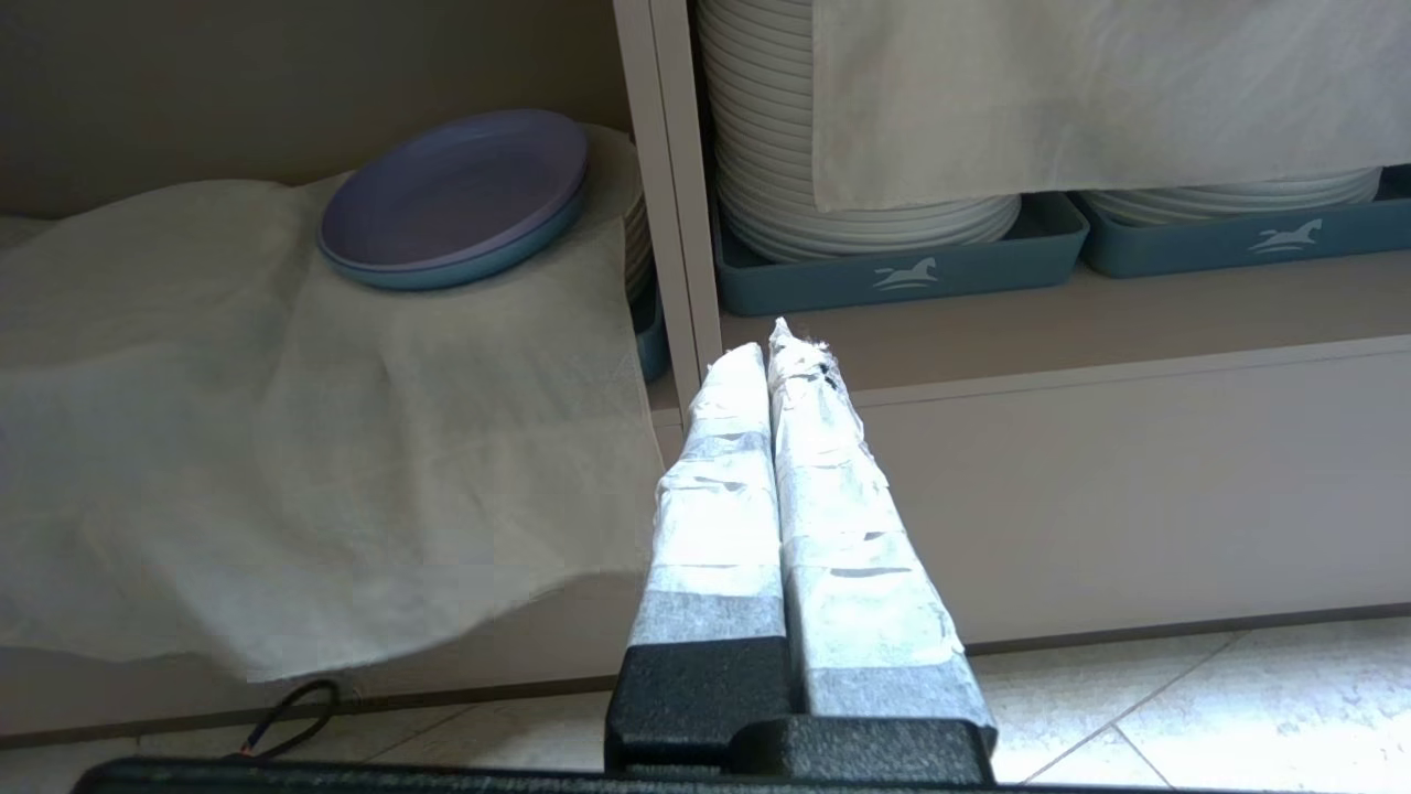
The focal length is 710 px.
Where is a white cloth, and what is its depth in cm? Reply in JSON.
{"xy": [325, 461], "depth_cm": 46.0}
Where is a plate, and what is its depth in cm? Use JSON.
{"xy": [477, 180], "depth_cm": 52.9}
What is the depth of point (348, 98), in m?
0.624
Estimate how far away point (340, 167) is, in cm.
66.3
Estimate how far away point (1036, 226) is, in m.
0.493
